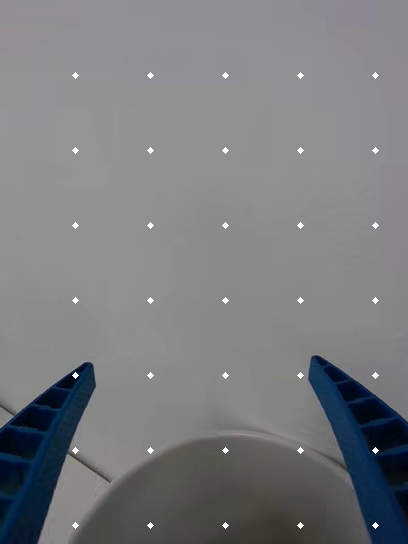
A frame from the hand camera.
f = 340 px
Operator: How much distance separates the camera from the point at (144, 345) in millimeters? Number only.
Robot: 295
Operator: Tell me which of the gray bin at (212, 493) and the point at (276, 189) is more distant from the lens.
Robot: gray bin at (212, 493)
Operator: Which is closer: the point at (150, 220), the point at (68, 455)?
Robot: point at (150, 220)
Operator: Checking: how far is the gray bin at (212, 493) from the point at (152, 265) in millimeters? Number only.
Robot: 194
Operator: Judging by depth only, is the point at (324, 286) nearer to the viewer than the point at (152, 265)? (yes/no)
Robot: yes
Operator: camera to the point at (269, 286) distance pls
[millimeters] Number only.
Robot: 204
